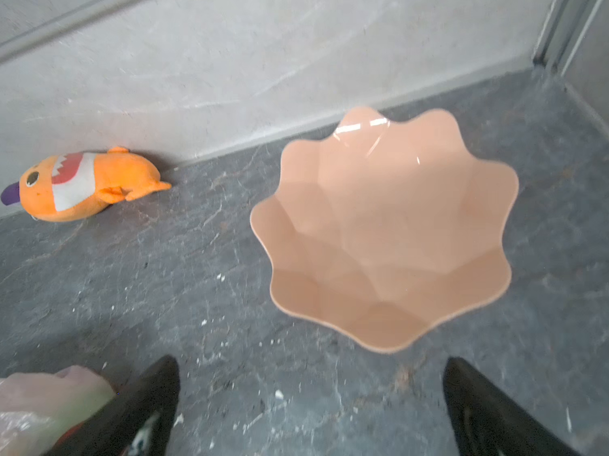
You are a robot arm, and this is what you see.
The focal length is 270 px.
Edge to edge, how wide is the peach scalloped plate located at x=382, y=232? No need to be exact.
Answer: approx. 24 cm
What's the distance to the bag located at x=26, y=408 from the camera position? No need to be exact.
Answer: approx. 24 cm
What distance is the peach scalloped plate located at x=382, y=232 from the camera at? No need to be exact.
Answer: approx. 33 cm
